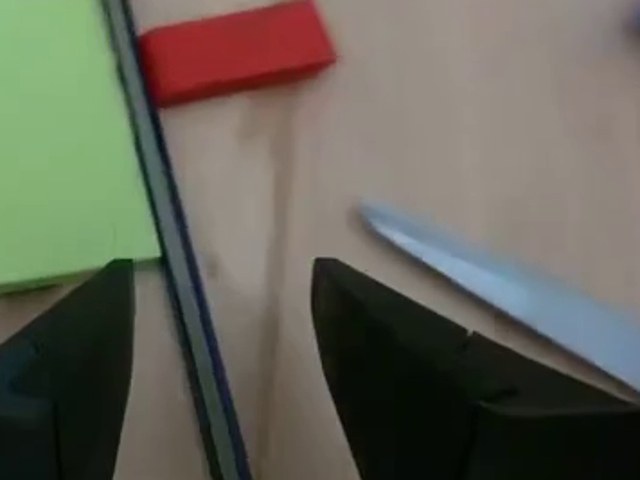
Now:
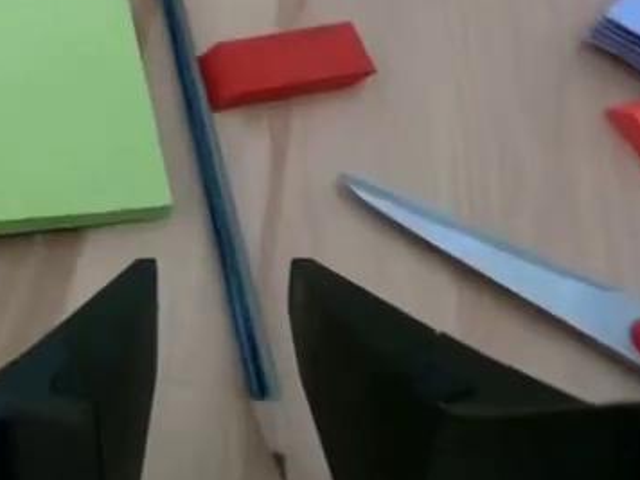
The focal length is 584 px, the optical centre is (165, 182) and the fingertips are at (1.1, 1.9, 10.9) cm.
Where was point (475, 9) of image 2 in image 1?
out of view
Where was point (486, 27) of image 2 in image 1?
[514, 6]
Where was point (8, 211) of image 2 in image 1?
out of view
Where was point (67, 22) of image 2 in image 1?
[18, 23]
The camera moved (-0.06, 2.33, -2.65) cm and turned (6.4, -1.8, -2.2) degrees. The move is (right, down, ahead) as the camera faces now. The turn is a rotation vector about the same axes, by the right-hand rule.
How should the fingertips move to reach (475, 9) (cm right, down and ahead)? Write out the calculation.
Match in image 1: out of view, so can't triangulate
Depth: about 19.2 cm
Right of the camera = (x - centre x) * depth / focal length = (475 - 165) * 19.2 / 584 = 10.2 cm
Down from the camera = (y - centre y) * depth / focal length = (9 - 182) * 19.2 / 584 = -5.7 cm
From the fingertips = (right, down, depth) - fingertips = (10.2, -5.7, 19.2) - (1.1, 1.9, 10.9) = (9.1, -7.6, 8.3) cm
Is that point where the fingertips would close? no
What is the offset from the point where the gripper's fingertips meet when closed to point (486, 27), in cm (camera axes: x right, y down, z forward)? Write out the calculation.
Match in image 1: (514, 6)
Lens distortion: small
Corrected for the turn = (514, 6) rotated by (-6.4, 1.8, 2.2) degrees = (535, 86)
Shift in y = 86 - 27 = 59 px
Pixels from centre = 86 - 182 = -96 px
Depth = (focal length * move down - pixels from centre * move ahead) / shift = (584 * 2.33 - (-96) * (-2.65)) / 59 = (1360.72 - 254.4) / 59 = 1106.32 / 59 = 18.8 cm
Right of the camera: about 10.5 cm
Down from the camera: about -5.0 cm
From the fingertips = (right, down, depth) - fingertips = (10.5, -5.0, 18.8) - (1.1, 1.9, 10.9) = (9.4, -6.9, 7.9) cm
Is that point where the fingertips would close? no
